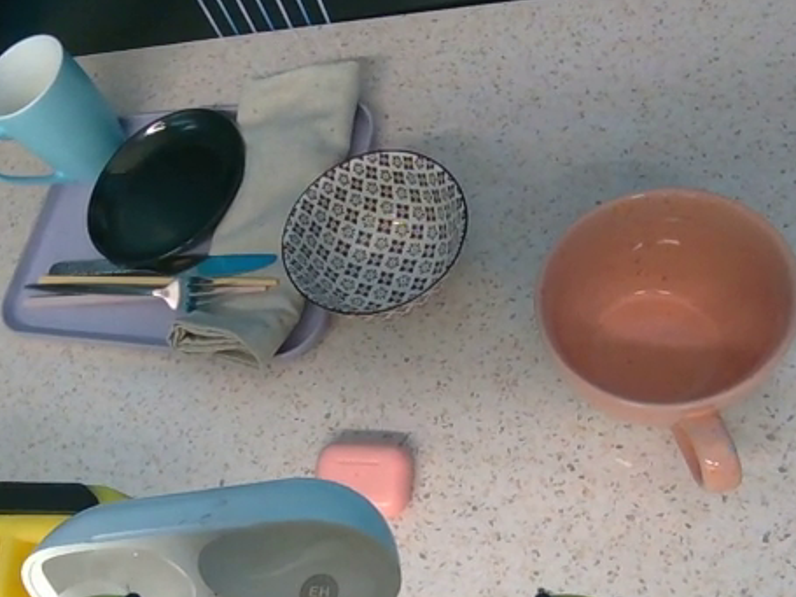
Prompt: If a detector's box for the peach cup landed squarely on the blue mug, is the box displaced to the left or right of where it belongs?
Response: Left

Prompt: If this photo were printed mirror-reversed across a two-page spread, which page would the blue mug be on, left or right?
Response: Right

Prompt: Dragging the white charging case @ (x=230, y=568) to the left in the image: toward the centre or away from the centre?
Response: Away from the centre

